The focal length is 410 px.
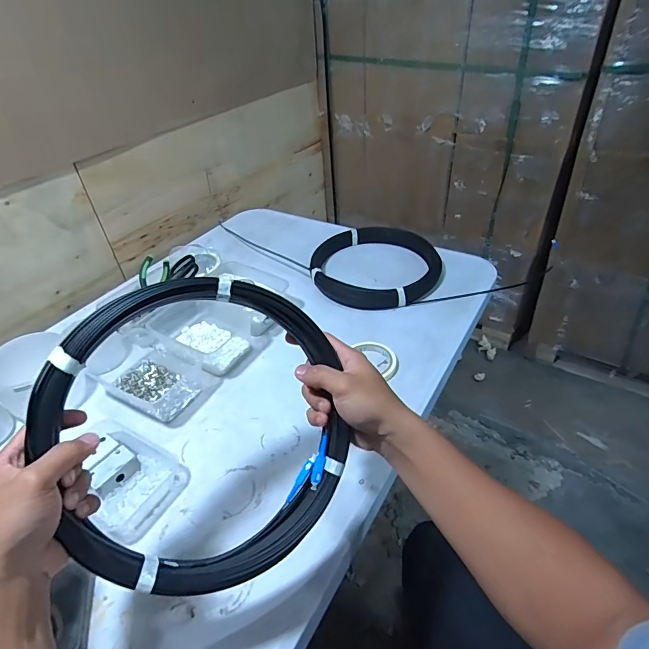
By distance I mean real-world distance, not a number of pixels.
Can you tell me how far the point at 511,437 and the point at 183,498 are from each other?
1.165m

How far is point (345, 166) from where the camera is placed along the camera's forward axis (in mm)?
1643

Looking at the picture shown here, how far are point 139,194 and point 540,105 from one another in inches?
44.96

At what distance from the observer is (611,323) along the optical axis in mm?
1370

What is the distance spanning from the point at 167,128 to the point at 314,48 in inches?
27.32

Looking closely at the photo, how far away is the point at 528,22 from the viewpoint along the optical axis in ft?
3.509

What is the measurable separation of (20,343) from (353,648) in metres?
0.953

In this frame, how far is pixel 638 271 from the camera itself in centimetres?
122.8

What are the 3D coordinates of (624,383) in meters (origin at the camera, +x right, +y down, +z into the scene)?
(1.070, 0.212, 1.464)

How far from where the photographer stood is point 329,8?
1.326m

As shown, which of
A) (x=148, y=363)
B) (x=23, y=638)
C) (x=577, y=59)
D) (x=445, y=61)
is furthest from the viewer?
(x=445, y=61)

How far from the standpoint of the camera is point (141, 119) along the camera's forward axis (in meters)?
1.003

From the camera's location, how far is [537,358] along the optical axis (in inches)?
64.10

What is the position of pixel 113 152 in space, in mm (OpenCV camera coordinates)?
(-502, -410, 977)

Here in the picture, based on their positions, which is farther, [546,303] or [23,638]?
[546,303]

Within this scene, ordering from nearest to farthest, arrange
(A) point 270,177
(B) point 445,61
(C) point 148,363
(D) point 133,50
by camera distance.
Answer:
(C) point 148,363 < (D) point 133,50 < (B) point 445,61 < (A) point 270,177

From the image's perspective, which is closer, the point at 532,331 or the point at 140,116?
the point at 140,116

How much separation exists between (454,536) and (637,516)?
1.105 metres

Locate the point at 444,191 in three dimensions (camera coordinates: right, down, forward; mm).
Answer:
(429, -477, 1468)

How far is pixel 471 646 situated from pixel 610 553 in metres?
0.823

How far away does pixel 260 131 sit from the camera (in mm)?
1340

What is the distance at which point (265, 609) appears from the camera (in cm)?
43.5

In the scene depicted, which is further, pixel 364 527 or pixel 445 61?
pixel 445 61
